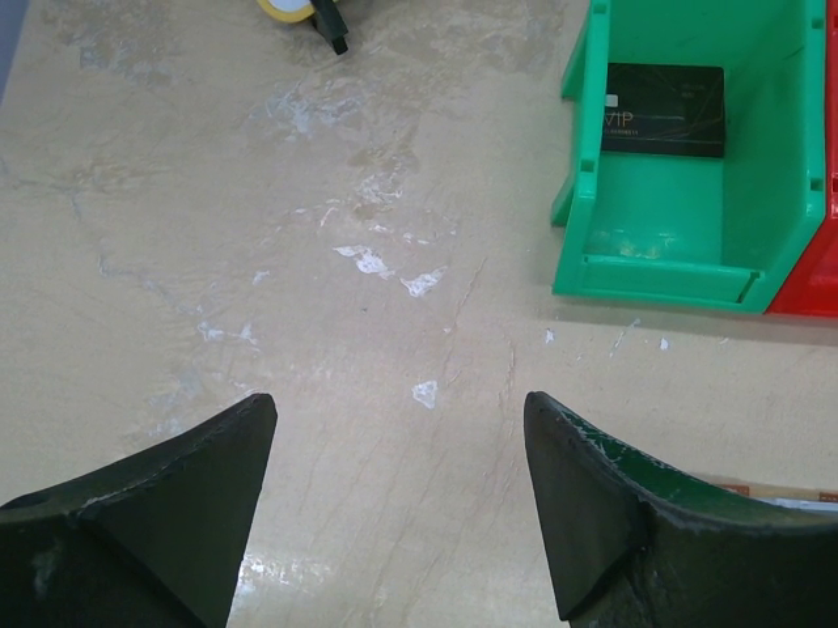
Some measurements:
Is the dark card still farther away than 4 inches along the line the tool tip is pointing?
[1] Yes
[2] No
1
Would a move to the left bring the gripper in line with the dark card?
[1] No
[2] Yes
1
